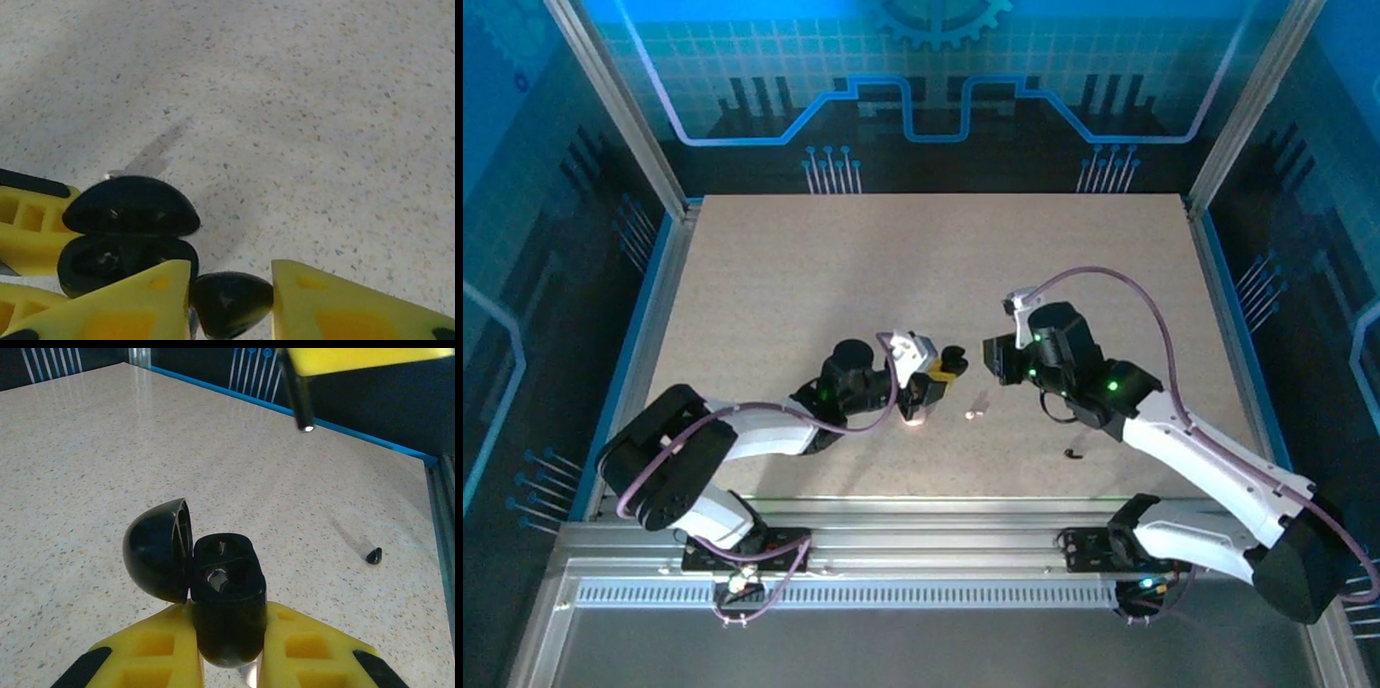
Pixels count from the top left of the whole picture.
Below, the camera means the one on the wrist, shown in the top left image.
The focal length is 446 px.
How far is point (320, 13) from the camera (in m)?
0.357
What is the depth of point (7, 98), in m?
0.419
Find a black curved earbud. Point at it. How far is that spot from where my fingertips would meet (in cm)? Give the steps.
Where the fingertips would meet: pixel (231, 282), depth ≈ 9.3 cm
Black curved earbud: pixel (234, 304), depth ≈ 8.4 cm
Forward = object depth - fingertip depth = 8.4 - 9.3 = -0.9 cm
Right of the fingertips ≈ 0.0 cm
Down from the fingertips ≈ 0.1 cm
Total distance = sqrt(forward^2 + right^2 + down^2) = sqrt((-0.9)^2 + 0.0^2 + 0.1^2) = 0.9 cm
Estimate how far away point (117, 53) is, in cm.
40.2
